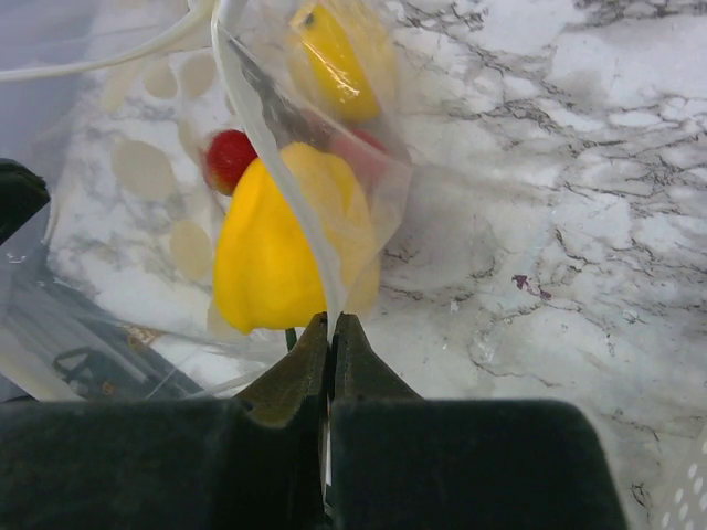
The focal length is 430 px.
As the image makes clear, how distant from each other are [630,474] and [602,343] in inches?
2.97

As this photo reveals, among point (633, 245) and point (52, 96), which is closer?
point (633, 245)

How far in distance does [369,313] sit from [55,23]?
489 millimetres

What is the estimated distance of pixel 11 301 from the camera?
0.578m

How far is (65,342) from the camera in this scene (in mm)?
515

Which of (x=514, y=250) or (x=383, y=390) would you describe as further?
(x=514, y=250)

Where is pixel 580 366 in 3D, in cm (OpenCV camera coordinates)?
(13.3, 5.8, 25.6)

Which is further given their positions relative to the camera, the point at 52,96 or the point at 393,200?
the point at 52,96

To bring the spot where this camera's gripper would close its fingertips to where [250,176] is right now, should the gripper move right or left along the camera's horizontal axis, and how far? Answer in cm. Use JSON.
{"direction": "left", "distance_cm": 4.1}

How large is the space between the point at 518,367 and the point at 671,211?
123mm

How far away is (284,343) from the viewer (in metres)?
0.360

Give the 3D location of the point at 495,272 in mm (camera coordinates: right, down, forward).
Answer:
(89, 3, 278)

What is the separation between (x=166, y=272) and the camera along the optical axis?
0.427 meters

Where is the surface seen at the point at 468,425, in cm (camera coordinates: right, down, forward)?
(0.8, 1.2, 3.2)

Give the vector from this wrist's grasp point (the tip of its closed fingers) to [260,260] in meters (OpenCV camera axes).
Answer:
(-0.035, -0.023, 0.034)

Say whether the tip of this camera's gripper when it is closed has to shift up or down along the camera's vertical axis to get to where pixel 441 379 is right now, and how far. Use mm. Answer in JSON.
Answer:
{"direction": "down", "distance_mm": 57}

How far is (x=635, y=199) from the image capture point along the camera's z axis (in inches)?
9.45

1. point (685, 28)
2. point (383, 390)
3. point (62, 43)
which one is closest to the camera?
point (383, 390)

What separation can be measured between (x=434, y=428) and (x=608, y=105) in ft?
0.902

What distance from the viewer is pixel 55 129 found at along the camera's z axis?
503 millimetres

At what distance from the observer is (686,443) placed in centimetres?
23.2

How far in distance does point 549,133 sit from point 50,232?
563 mm

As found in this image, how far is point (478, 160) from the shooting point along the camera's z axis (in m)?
0.280

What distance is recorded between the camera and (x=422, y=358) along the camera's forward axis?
303 millimetres

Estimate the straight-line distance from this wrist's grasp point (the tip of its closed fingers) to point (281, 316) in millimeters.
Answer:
47

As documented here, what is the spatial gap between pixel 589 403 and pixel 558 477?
0.265 metres

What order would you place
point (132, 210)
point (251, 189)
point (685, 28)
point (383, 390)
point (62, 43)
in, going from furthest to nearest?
point (62, 43), point (132, 210), point (685, 28), point (251, 189), point (383, 390)
